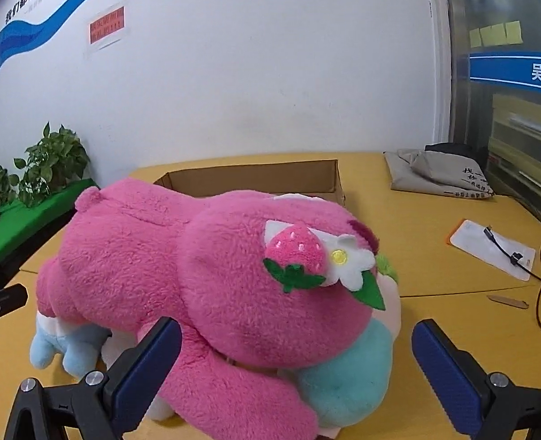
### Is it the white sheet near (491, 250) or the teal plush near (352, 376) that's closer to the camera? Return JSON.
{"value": "teal plush"}

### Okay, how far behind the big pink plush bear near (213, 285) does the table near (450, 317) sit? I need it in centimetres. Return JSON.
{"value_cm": 13.4}

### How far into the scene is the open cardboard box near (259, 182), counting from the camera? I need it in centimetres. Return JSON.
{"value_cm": 65.9}

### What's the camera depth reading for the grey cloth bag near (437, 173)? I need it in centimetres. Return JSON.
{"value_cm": 63.6}

